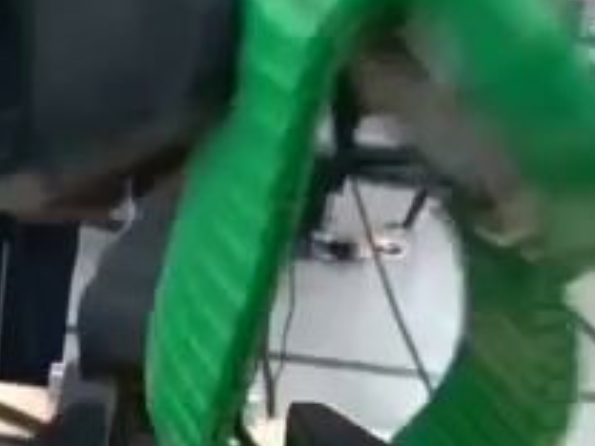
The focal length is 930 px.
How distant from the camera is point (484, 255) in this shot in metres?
0.096

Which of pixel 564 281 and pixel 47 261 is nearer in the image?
pixel 564 281

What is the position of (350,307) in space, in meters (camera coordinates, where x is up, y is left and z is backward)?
(-0.325, -0.188, -3.655)

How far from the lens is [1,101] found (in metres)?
0.121

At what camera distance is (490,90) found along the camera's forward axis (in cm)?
7.7

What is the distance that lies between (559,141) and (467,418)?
40 millimetres

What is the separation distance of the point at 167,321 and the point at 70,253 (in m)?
0.967

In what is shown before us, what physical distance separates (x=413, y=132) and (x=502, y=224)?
1.2 cm

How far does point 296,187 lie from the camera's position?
0.082 metres

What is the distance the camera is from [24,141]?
0.112 meters

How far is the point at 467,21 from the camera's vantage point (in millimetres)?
75

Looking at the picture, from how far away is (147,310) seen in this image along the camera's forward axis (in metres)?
0.459

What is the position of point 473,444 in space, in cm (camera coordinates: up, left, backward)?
(-2.4, -1.9, -10.6)

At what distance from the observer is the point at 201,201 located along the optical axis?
3.51 inches

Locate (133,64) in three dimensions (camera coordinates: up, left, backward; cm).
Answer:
(1.6, 1.6, -9.1)

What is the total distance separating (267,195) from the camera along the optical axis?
0.269ft

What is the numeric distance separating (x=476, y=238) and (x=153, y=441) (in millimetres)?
432

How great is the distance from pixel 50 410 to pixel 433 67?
0.596m
